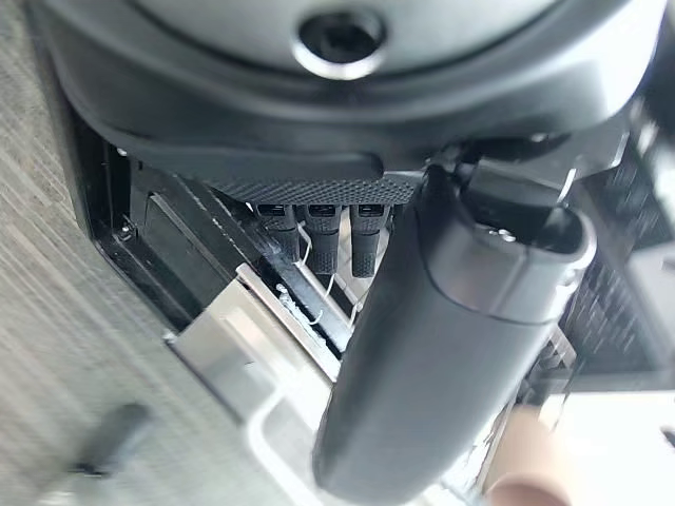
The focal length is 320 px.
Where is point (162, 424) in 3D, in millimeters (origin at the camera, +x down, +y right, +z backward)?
(288, -349, -586)

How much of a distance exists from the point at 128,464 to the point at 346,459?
66.8cm

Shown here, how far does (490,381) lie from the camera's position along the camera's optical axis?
0.202ft

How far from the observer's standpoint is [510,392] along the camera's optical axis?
0.211 feet

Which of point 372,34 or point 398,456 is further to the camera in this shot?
point 398,456

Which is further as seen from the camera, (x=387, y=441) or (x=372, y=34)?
(x=387, y=441)

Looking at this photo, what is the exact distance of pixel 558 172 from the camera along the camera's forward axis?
0.051 m

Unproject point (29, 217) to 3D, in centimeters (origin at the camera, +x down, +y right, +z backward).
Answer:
(-8.4, -55.4, -54.0)

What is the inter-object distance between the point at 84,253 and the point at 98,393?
24.6 cm

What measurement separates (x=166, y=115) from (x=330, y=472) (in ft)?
0.311

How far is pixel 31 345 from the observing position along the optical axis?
0.515 meters

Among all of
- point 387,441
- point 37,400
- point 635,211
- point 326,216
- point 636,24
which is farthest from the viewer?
point 37,400

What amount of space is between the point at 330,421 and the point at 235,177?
0.223ft

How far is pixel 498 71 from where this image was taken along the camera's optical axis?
0.044 metres

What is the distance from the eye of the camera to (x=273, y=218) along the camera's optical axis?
0.119 meters

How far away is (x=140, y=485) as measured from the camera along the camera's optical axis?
551 millimetres

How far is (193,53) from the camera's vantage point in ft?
0.156

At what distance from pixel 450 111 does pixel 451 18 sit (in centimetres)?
1.1

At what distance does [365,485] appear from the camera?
3.51 inches

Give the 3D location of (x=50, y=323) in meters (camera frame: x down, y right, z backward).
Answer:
(0.094, -0.508, -0.532)

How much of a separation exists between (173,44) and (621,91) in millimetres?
66

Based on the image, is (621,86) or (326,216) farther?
(326,216)

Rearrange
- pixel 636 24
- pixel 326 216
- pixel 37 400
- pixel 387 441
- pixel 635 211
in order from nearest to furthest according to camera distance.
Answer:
pixel 636 24 < pixel 387 441 < pixel 326 216 < pixel 635 211 < pixel 37 400
